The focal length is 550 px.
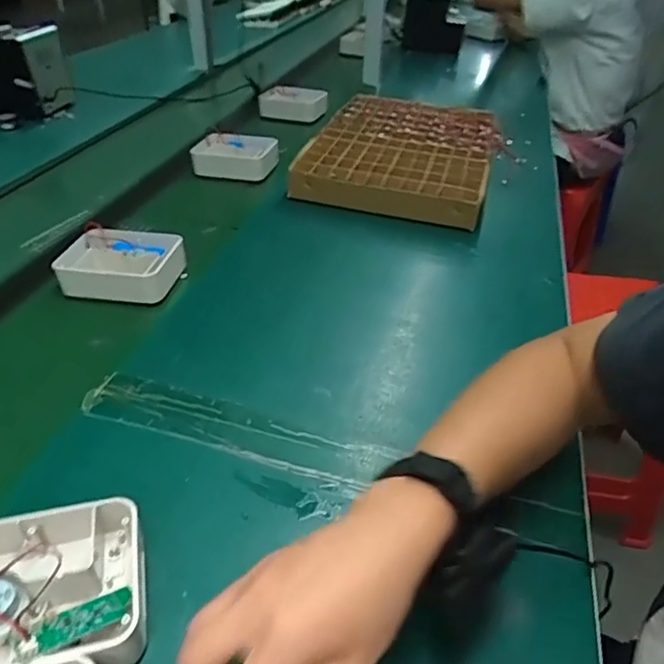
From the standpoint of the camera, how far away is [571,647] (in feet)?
1.199

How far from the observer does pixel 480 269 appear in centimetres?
74.4

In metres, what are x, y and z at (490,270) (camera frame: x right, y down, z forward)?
(0.213, -0.082, 0.744)

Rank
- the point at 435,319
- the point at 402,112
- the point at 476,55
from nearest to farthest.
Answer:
the point at 435,319, the point at 402,112, the point at 476,55

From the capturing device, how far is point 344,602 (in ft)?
0.923

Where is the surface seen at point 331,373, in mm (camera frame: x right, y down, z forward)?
(0, 41, 555)

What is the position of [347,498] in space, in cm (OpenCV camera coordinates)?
(1.2, 13.5, 44.8)

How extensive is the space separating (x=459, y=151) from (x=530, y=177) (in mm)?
143

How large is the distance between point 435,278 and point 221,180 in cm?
41.2

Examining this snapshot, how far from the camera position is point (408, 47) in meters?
1.726

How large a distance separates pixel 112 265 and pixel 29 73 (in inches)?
24.83

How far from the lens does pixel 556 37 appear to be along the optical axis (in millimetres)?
1355

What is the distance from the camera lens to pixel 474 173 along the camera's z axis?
0.835m

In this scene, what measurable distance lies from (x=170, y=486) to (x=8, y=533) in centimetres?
11.6

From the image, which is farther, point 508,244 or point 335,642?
point 508,244

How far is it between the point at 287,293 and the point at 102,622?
42.9 cm

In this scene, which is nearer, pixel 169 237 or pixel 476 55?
pixel 169 237

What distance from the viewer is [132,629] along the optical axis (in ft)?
1.058

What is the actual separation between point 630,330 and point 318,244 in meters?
0.463

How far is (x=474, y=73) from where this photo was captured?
1.719 metres

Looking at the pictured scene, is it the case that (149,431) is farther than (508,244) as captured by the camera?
No

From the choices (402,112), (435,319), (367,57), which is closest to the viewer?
(435,319)

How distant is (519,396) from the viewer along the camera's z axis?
1.293 ft
